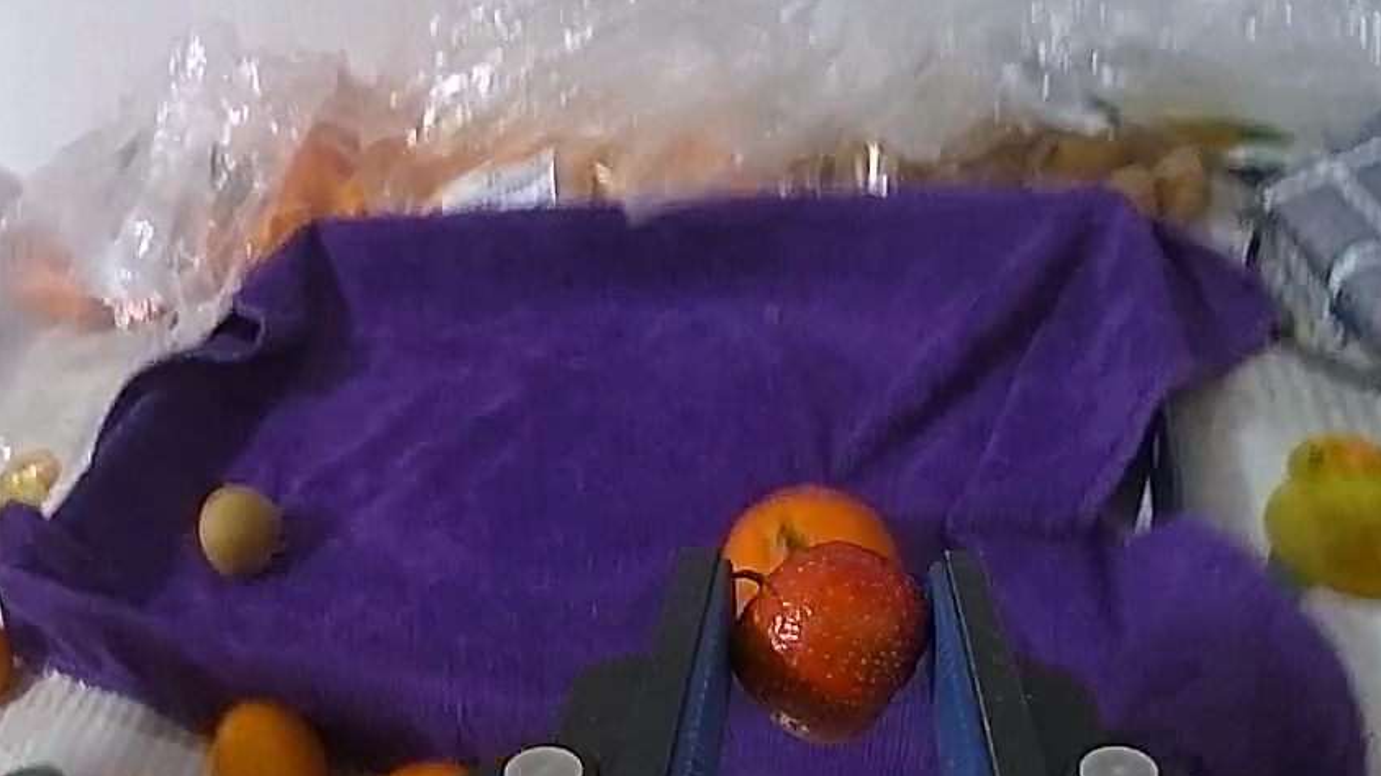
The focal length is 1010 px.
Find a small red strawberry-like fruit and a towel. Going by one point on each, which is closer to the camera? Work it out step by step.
Small red strawberry-like fruit: pixel (831, 632), depth: about 10.5 cm
Towel: pixel (485, 419), depth: about 31.8 cm
Depths: 10.5 < 31.8
Closer: small red strawberry-like fruit
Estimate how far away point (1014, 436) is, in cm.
27.5
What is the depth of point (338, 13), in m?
0.45
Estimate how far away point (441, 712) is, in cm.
19.1
